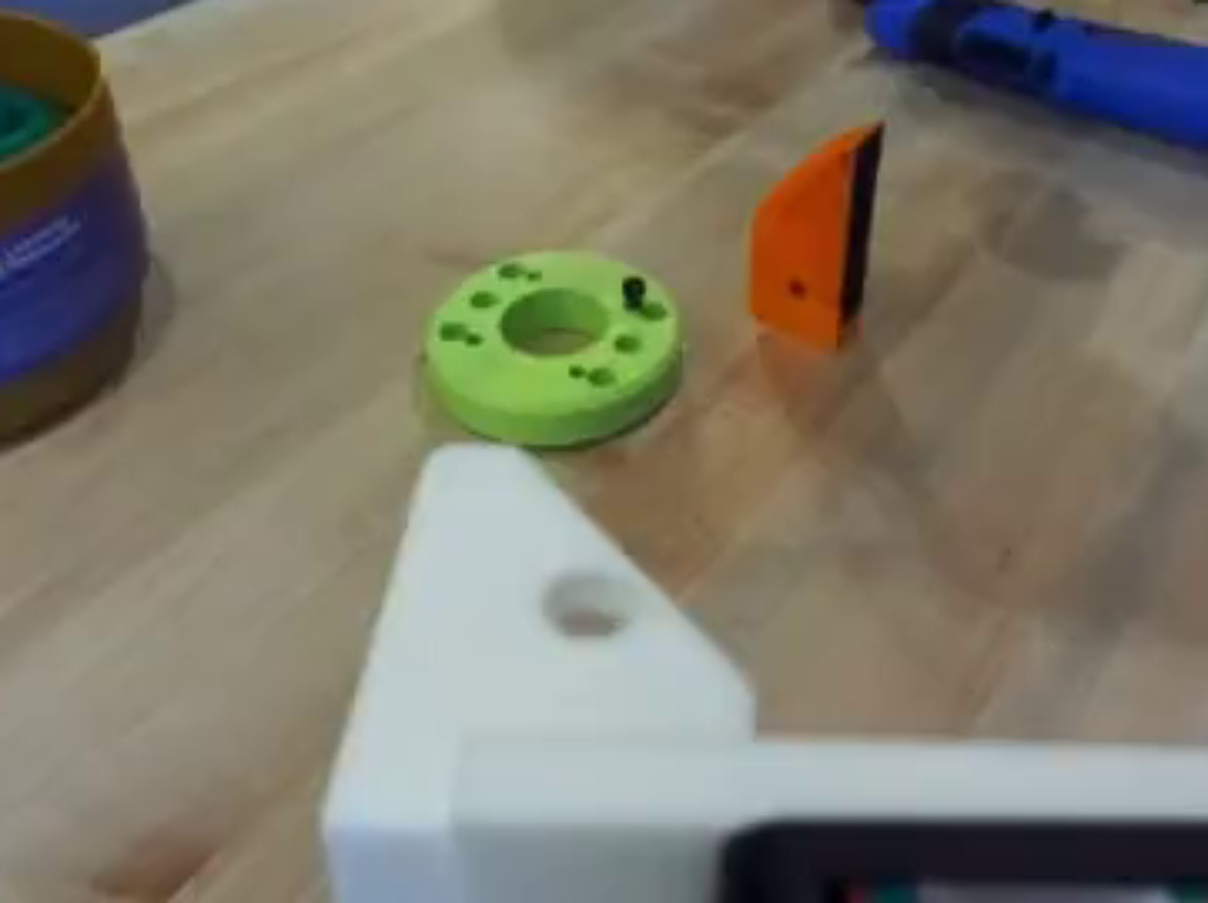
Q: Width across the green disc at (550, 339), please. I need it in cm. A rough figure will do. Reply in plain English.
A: The real-world width of the green disc at (550, 339) is close to 9 centimeters.
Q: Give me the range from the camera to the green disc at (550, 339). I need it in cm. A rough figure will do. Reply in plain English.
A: From the viewpoint of this photo, the green disc at (550, 339) is 45 centimeters away.
